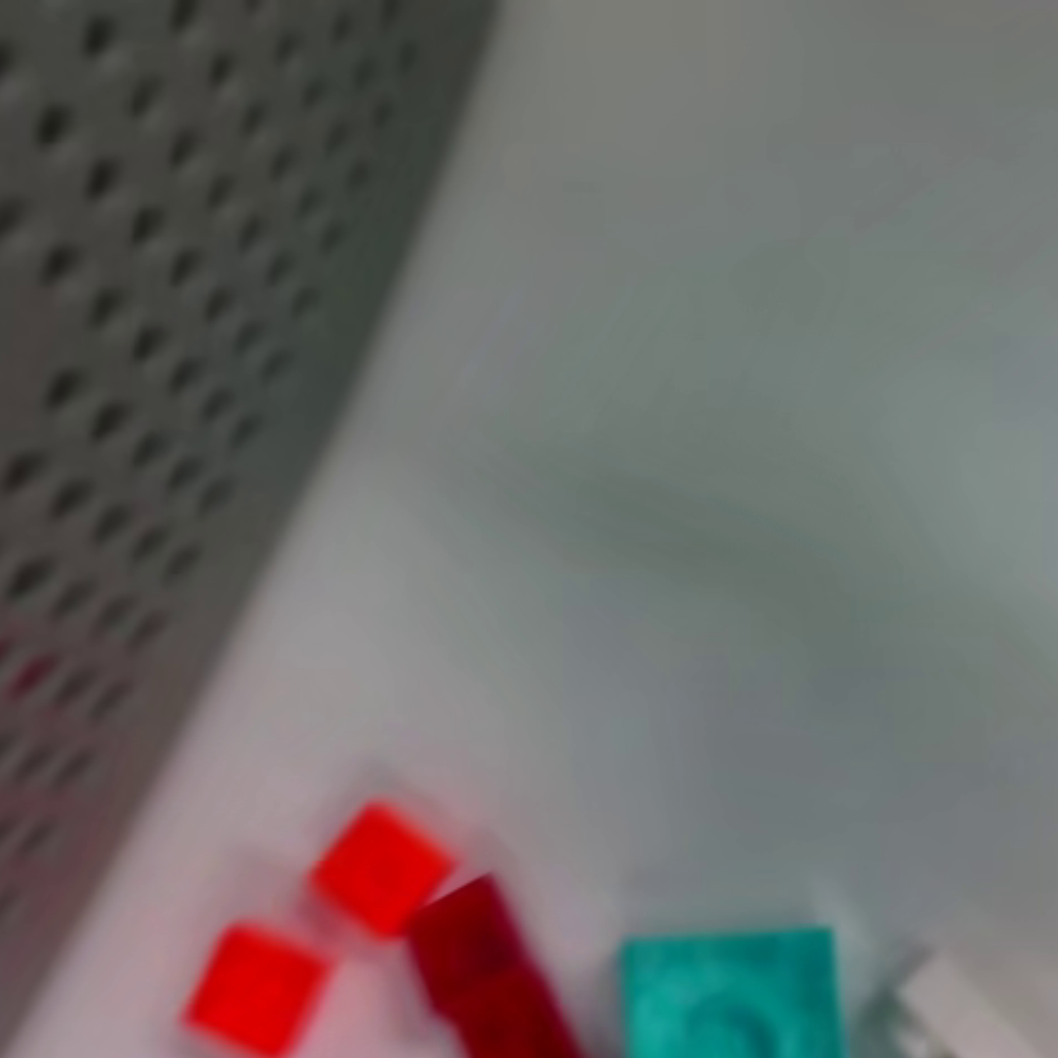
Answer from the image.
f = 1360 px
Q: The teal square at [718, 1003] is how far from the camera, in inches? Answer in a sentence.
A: The z-distance from the camera to the teal square at [718, 1003] is 7.8 in.
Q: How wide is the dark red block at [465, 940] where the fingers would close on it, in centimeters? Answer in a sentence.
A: A gripper closing on the dark red block at [465, 940] needs an opening of about 1.6 cm.
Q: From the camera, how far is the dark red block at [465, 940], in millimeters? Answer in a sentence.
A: In this image, the depth of the dark red block at [465, 940] is roughly 201 mm.
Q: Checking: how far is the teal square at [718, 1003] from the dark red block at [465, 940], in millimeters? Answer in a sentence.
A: Taking depth into account, the teal square at [718, 1003] and the dark red block at [465, 940] are 38 mm apart.
